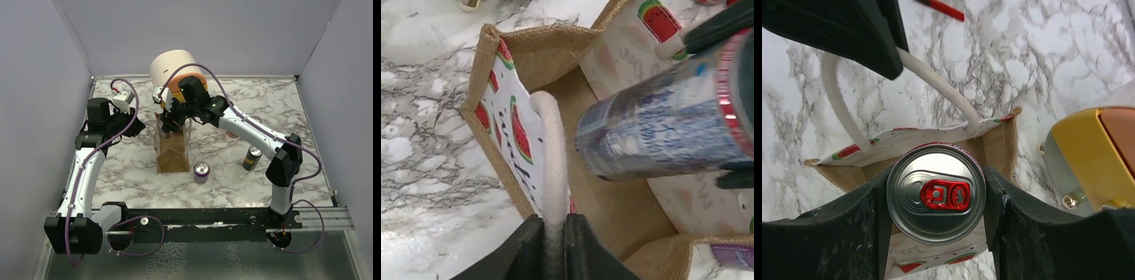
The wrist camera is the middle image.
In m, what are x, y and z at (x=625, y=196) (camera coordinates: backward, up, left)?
(-0.389, -0.057, -0.058)

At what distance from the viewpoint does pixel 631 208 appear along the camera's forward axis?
0.388 metres

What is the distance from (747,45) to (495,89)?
170mm

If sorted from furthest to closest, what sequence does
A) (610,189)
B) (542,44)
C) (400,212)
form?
(610,189), (400,212), (542,44)

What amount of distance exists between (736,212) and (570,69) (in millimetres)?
191

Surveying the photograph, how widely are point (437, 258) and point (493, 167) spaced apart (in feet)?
0.309

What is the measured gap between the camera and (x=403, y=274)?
1.061ft

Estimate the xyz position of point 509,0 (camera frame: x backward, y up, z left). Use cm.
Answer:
(-41.0, 14.1, 5.9)

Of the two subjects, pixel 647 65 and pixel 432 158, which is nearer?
pixel 647 65

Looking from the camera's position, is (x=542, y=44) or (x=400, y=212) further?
(x=400, y=212)

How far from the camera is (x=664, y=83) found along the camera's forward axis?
0.547 feet

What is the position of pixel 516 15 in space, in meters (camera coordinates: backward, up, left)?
(-0.409, 0.126, 0.051)

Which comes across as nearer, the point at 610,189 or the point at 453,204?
the point at 453,204

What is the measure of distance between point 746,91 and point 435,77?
0.304m

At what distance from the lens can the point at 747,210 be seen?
27.8 cm

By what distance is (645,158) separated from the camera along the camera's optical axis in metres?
0.183

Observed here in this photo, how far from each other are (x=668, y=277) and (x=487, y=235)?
17.1 centimetres

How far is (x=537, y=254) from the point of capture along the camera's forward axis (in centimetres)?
10.3

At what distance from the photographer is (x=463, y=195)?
35.2 cm

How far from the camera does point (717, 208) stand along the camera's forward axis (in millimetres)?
312

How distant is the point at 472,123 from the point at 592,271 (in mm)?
292

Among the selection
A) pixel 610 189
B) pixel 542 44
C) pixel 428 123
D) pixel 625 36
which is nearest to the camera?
pixel 542 44

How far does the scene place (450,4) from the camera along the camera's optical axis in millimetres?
392
